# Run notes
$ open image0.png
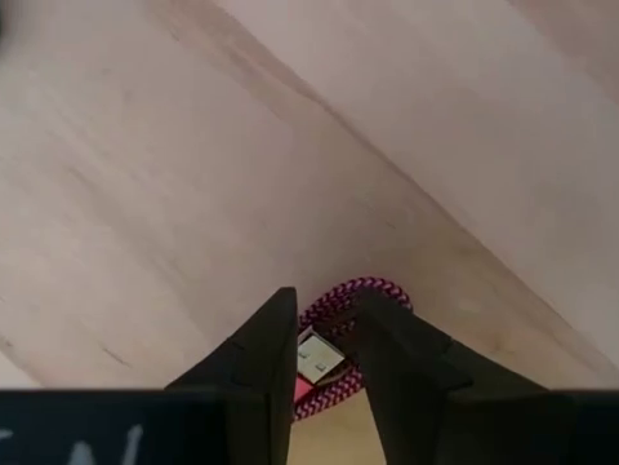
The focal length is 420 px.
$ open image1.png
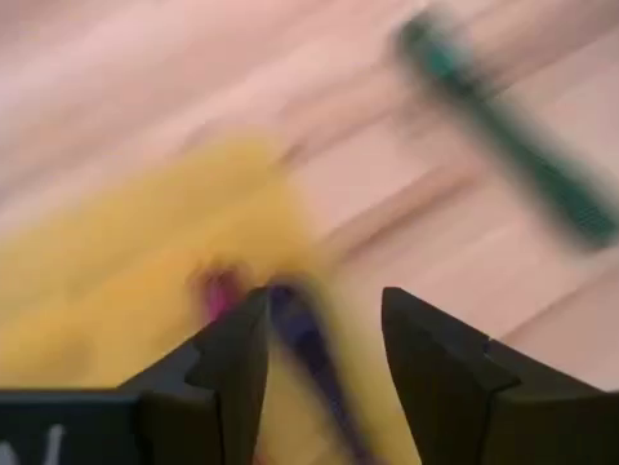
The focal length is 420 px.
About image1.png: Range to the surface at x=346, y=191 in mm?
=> 235
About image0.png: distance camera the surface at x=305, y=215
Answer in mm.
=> 116
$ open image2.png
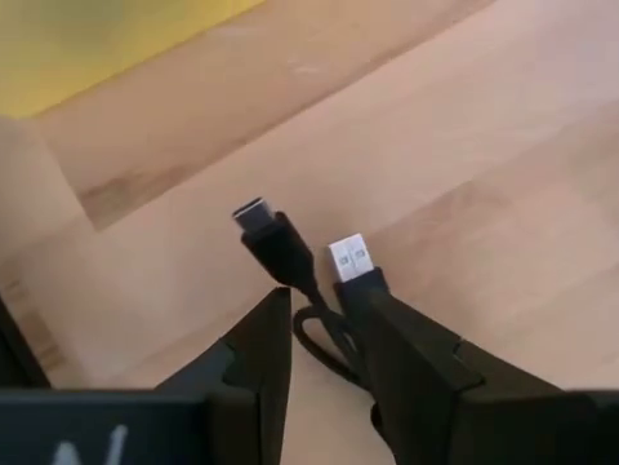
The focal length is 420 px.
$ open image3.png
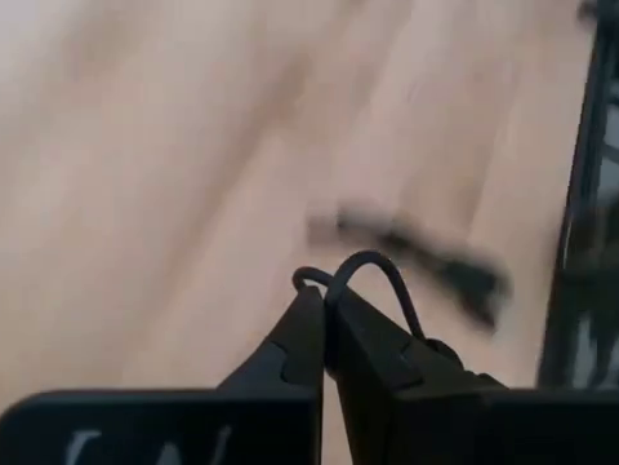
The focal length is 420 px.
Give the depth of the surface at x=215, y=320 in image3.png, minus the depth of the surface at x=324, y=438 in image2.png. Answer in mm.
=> 56
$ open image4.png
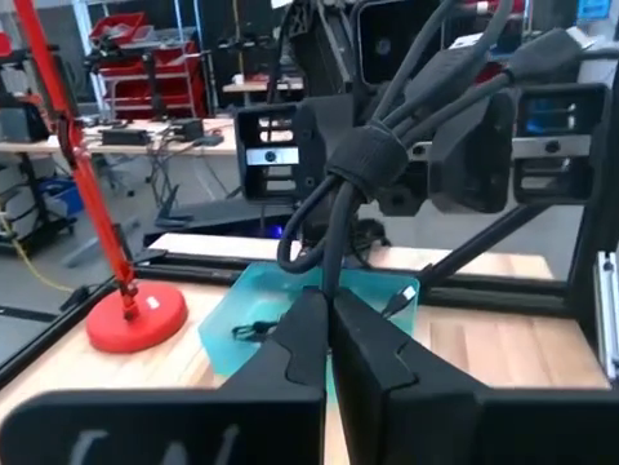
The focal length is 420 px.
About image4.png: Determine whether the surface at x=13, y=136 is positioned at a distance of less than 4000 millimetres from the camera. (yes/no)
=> yes
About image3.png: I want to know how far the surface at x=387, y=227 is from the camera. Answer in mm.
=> 241
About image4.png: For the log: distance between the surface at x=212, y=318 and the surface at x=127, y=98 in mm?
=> 4724
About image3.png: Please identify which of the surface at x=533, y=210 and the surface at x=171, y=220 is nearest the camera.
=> surface at x=171, y=220
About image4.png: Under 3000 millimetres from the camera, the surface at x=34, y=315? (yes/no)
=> yes
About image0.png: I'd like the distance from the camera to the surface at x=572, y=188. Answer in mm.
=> 106
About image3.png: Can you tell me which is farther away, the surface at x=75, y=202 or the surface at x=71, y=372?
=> surface at x=75, y=202
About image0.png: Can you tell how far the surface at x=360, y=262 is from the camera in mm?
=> 117
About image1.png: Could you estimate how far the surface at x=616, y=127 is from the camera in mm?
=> 244
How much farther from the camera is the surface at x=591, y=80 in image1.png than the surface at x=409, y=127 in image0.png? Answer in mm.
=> 144
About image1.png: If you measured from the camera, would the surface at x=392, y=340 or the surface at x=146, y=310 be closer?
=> surface at x=392, y=340
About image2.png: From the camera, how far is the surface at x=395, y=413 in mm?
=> 82
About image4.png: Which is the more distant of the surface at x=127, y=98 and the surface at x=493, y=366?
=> surface at x=127, y=98
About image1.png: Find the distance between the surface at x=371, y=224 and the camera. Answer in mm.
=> 229
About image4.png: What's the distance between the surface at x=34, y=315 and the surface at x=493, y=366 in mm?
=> 2346
